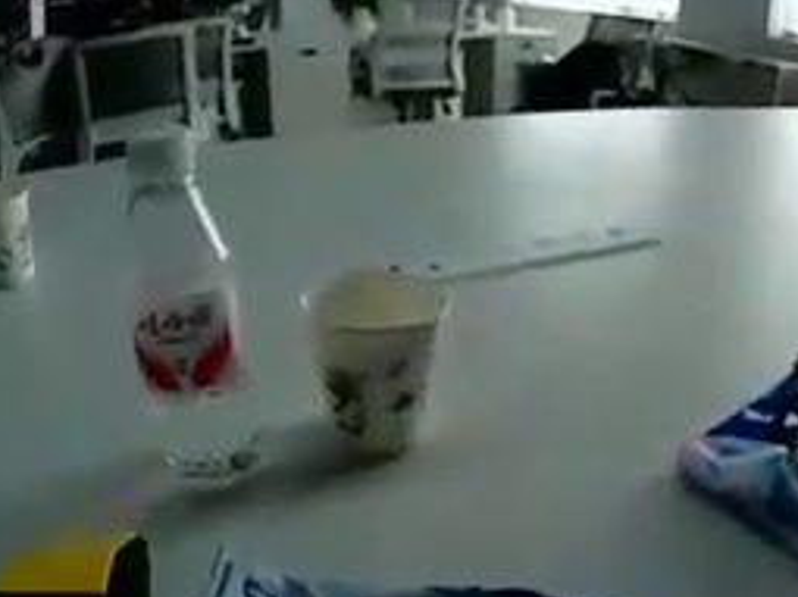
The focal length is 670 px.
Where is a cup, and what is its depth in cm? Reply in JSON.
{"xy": [367, 411], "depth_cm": 32.1}
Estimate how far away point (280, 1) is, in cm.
507.9
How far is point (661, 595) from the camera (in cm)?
25.5
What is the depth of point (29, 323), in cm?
43.0
